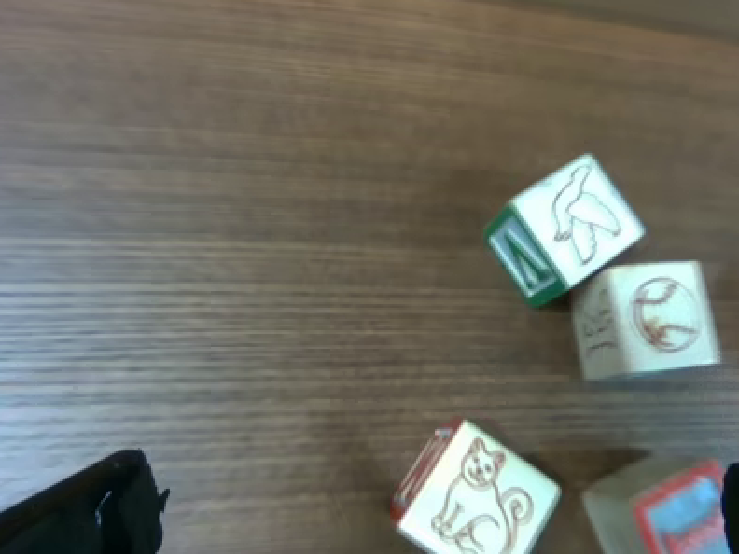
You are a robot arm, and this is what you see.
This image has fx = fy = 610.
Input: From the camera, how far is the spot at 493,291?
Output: 0.193 metres
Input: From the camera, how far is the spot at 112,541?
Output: 0.090 metres
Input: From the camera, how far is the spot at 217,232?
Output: 0.191 metres
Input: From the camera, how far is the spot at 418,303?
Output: 0.190 metres
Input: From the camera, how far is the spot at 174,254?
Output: 0.188 metres
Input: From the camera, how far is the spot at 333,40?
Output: 0.212 metres
